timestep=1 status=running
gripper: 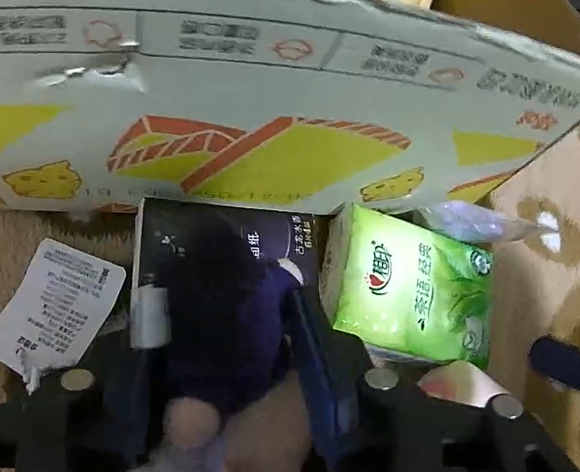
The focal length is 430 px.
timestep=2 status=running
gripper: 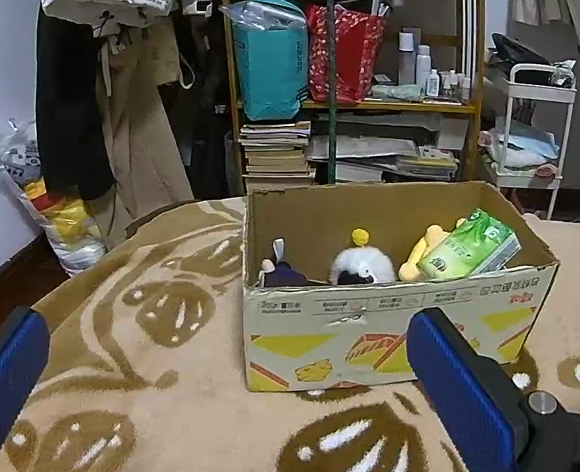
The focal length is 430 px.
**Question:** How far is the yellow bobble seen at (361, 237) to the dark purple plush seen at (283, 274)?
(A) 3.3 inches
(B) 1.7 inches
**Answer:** A

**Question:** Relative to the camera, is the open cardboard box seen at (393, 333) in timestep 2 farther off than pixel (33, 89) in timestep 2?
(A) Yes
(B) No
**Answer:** B

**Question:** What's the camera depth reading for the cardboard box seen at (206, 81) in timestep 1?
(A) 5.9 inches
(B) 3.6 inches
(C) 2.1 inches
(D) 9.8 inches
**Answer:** B

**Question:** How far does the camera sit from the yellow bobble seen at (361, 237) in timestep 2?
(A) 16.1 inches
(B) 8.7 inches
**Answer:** A

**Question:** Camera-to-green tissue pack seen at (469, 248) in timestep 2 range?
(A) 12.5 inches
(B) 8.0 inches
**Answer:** A

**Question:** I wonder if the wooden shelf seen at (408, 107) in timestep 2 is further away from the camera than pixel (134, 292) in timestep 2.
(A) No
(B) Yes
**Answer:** B

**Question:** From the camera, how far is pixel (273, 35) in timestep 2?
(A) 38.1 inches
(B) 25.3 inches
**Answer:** A

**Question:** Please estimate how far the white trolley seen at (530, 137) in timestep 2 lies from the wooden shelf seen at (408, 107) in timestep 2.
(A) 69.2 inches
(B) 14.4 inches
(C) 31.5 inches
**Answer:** B

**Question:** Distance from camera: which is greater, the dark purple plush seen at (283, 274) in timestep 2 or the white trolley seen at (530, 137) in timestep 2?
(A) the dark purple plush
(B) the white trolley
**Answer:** B

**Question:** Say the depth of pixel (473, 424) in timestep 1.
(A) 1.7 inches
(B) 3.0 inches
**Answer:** B

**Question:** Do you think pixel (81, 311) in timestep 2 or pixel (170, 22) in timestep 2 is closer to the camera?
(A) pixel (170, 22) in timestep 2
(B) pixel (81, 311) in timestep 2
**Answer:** B

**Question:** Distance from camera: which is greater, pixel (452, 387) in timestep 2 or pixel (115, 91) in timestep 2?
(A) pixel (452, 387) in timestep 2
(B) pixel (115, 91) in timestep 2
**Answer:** B

